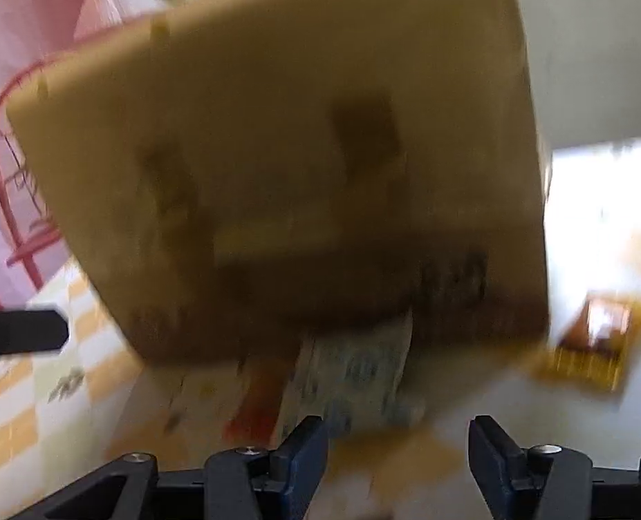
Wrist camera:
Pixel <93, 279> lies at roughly 324 millimeters from the camera.
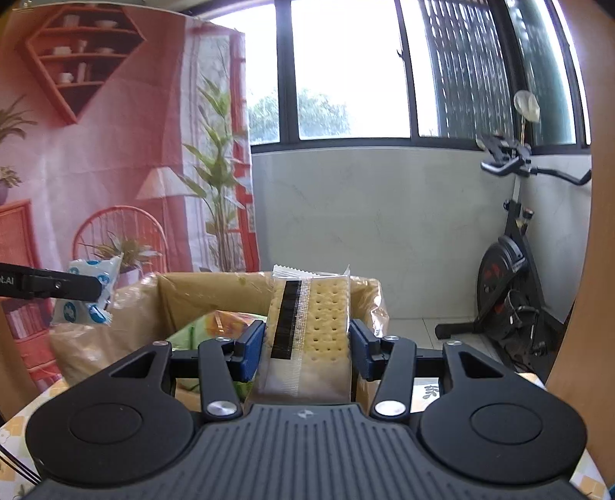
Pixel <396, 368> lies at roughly 74 millimeters from the camera.
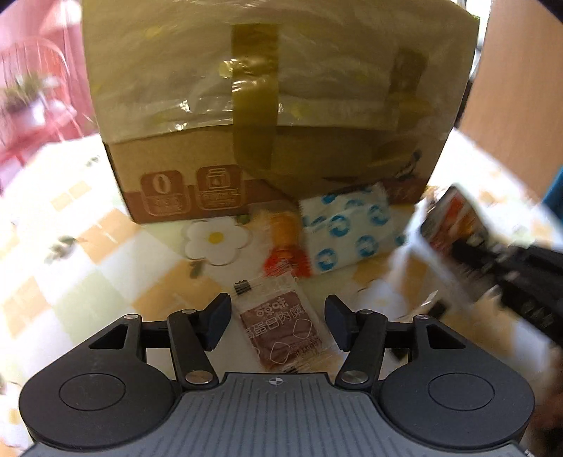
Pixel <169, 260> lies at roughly 186 millimeters from the camera.
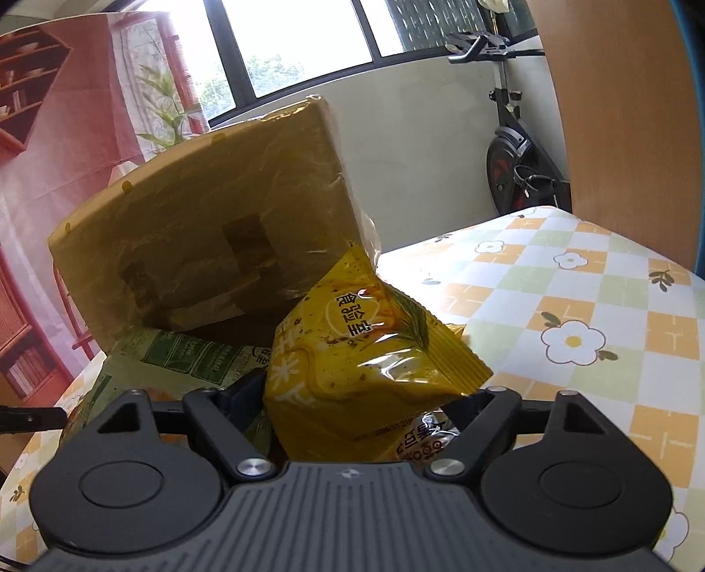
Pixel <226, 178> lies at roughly 192 millimeters from the camera.
